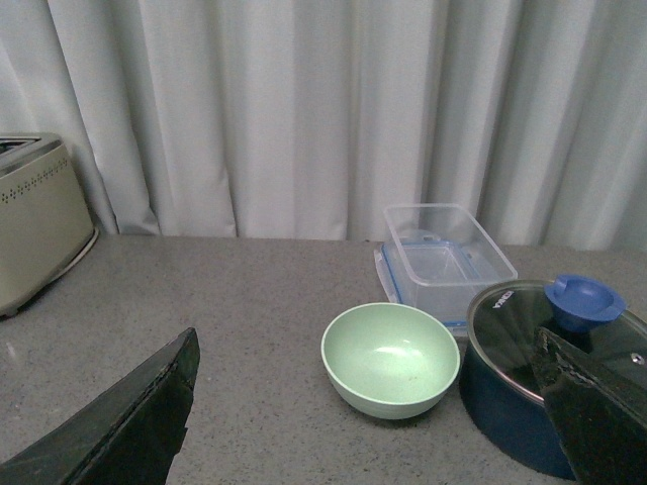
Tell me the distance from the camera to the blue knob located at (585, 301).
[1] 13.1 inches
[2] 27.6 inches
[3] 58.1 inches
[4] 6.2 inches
1
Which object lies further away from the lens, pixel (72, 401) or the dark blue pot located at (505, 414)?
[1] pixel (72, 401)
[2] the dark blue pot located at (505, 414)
1
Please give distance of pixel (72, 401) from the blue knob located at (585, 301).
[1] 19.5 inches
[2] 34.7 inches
1
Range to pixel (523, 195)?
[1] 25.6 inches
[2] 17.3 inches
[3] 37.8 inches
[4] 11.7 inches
1
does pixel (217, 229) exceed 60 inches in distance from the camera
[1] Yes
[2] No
2
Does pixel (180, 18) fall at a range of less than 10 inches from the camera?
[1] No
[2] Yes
1
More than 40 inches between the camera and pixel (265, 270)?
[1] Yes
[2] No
2
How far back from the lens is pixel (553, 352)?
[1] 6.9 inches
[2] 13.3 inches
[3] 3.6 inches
3
